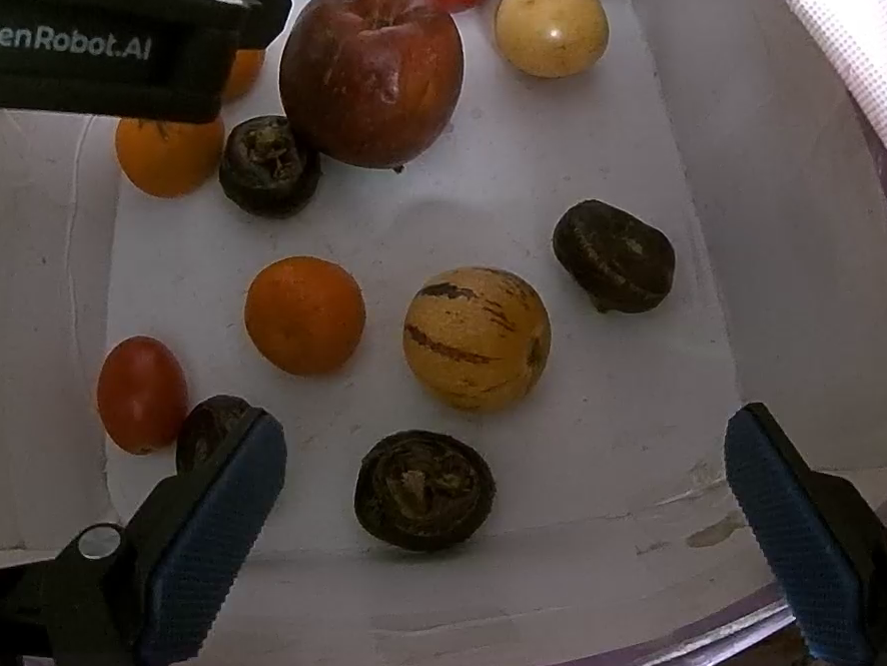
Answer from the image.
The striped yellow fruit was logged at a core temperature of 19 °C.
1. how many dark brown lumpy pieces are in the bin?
There are four dark brown lumpy pieces.
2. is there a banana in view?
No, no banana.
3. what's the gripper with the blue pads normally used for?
Grasping and picking up objects.
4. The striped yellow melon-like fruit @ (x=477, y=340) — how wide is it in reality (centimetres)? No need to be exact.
4 centimetres
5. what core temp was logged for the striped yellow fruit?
It was logged at 19 °C.
